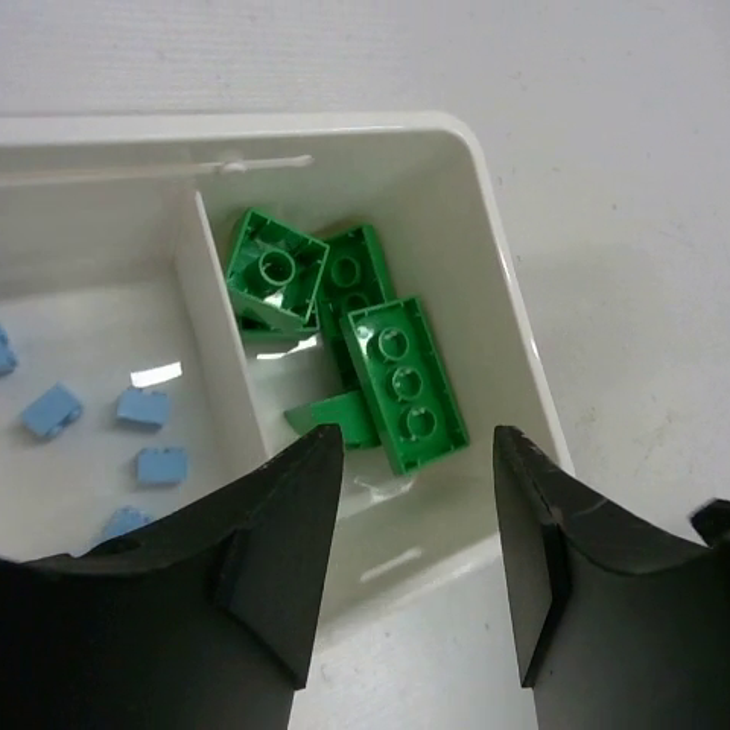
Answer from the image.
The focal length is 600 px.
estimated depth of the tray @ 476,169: 20cm
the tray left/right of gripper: right
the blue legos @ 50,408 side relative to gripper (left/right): left
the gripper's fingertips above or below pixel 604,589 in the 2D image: above
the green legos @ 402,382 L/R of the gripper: left
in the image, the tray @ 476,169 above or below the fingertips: above
